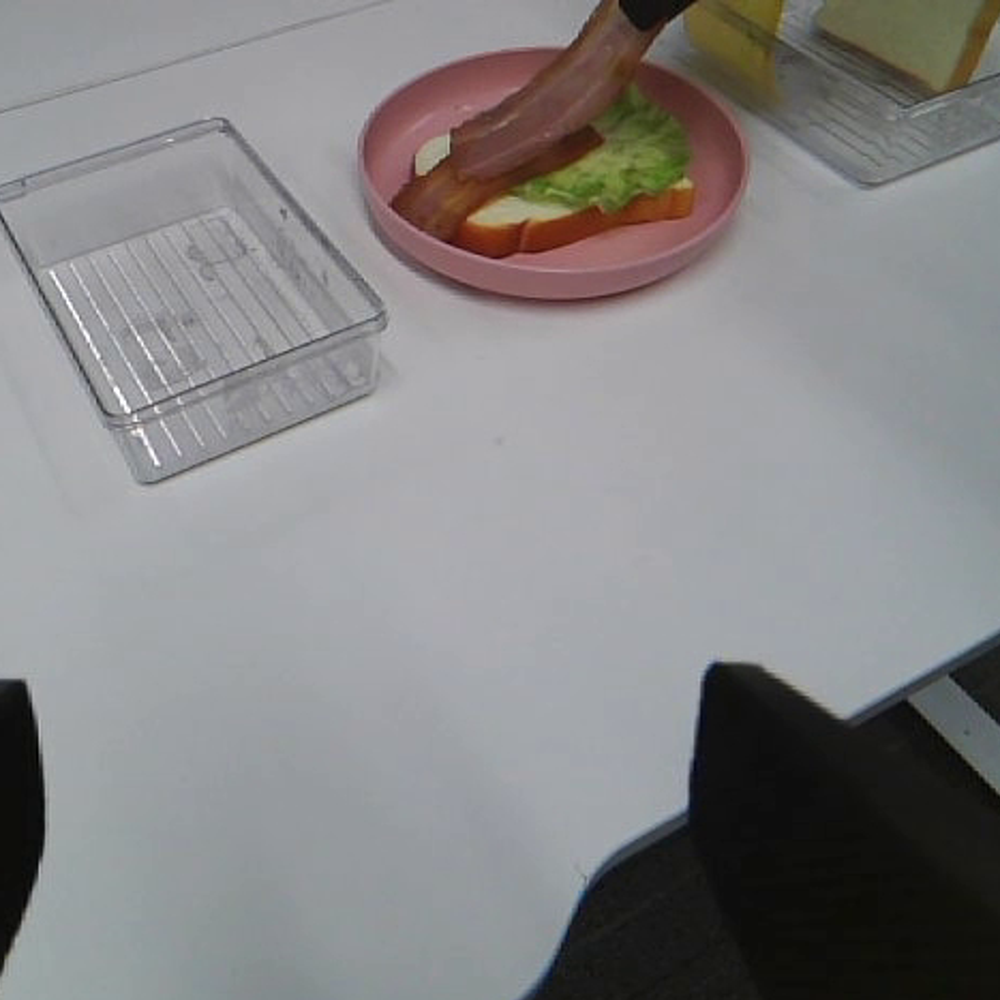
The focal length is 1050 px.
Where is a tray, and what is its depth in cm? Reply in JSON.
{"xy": [215, 320], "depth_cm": 54.0}
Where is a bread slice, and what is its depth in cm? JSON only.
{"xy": [932, 41], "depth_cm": 62.7}
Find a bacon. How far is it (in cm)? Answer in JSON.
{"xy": [442, 198], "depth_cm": 55.7}
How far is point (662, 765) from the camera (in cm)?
37.5
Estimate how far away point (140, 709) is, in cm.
39.7
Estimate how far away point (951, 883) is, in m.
0.075
